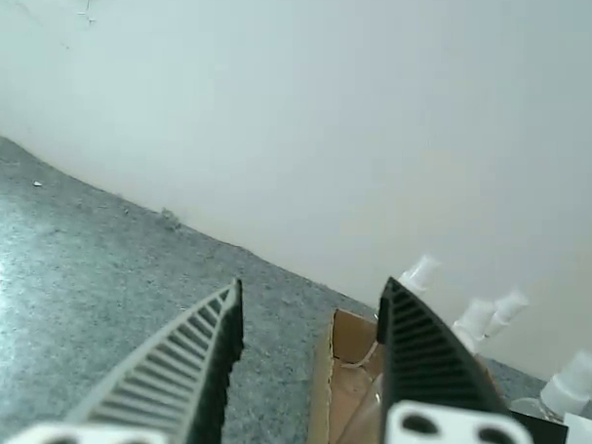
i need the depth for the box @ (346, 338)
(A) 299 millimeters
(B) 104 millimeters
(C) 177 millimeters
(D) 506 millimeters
(D)

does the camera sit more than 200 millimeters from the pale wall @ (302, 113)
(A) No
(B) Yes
(B)

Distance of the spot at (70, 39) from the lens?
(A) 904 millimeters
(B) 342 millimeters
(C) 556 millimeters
(C)

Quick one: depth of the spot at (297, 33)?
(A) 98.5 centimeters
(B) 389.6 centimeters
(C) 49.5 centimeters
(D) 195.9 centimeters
(C)

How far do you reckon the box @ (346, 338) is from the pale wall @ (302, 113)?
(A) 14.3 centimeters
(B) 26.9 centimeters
(B)

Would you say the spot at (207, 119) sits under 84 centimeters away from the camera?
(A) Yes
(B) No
(A)

